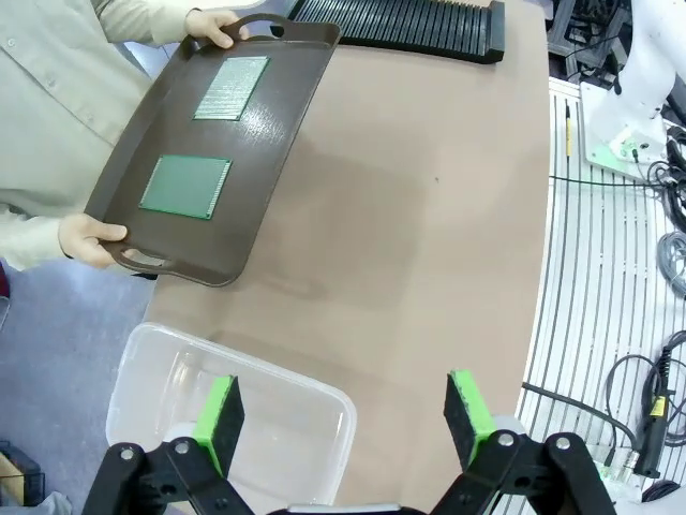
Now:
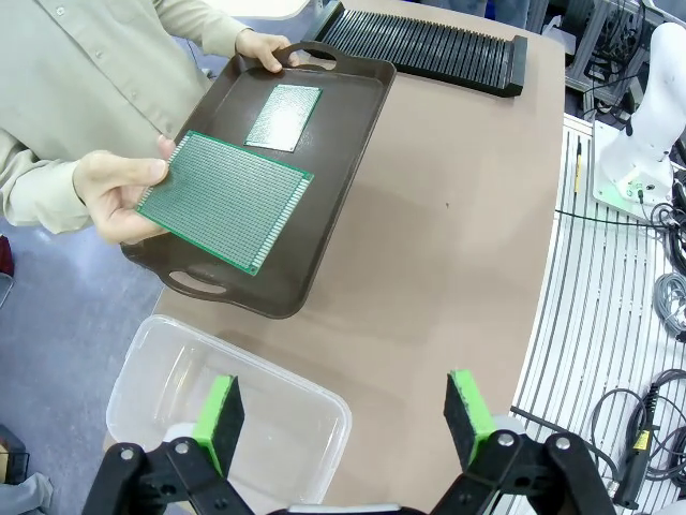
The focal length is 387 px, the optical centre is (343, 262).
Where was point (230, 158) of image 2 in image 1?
moved
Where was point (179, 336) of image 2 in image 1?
[172, 342]
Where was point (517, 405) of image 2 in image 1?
[528, 380]
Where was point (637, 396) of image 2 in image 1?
[649, 361]
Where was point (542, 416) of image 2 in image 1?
[555, 390]
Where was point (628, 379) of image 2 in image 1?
[639, 344]
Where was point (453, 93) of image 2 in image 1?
[433, 65]
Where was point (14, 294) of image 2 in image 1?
[12, 314]
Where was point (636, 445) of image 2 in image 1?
[652, 412]
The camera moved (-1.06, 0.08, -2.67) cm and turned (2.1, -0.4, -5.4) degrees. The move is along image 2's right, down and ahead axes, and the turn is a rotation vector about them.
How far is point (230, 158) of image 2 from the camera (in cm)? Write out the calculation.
Same point in image 1: it moved, so can't triangulate
Estimated depth ≈ 33.4 cm
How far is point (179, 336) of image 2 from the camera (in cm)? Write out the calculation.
Same point in image 1: (172, 342)
Lens distortion: too large to triangulate
Estimated depth ≈ 55.1 cm
